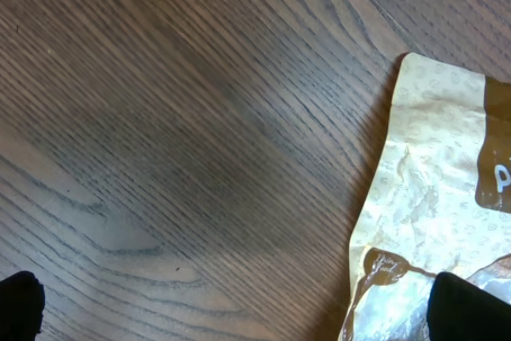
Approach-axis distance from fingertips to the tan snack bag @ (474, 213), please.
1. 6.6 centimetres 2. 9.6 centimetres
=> 2
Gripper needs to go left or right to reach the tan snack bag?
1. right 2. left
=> 1
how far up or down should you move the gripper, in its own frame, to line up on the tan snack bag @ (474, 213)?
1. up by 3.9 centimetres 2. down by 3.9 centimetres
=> 2
